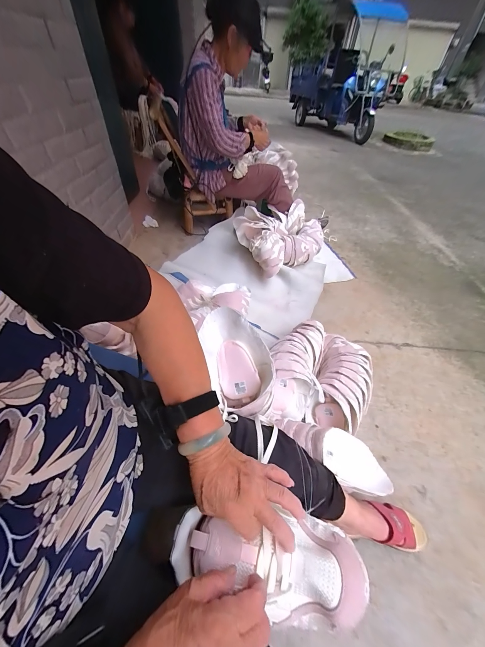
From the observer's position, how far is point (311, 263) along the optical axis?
1.323 metres

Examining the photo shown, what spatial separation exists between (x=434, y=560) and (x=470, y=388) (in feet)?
2.069

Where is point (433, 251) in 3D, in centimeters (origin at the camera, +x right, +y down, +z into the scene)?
(124.1, -46.9, 157.1)

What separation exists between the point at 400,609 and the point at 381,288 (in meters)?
1.179

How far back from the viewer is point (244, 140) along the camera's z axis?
1.169 metres

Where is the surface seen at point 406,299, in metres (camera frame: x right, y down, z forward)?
(0.818, -0.122, 1.211)

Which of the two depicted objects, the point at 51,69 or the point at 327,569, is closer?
the point at 327,569

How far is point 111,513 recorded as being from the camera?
0.848 feet

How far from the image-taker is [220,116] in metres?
1.049

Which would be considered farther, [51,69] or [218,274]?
[218,274]

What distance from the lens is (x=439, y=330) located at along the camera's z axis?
1.108 m

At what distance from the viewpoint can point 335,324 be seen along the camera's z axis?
1065mm

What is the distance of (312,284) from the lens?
1.211 m

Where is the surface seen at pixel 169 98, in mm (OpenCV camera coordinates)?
(-624, -1931, 2080)

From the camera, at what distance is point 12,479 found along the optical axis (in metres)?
0.169

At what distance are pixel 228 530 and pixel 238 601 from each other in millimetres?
72

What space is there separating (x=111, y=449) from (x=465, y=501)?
0.934m

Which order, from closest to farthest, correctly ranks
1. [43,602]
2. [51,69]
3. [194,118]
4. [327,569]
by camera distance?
[43,602]
[327,569]
[51,69]
[194,118]

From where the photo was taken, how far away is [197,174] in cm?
123.7

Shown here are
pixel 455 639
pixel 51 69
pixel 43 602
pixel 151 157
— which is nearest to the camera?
pixel 43 602

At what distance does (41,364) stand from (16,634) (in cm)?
20.7

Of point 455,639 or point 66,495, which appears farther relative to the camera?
point 455,639

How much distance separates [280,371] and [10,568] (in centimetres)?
61.6
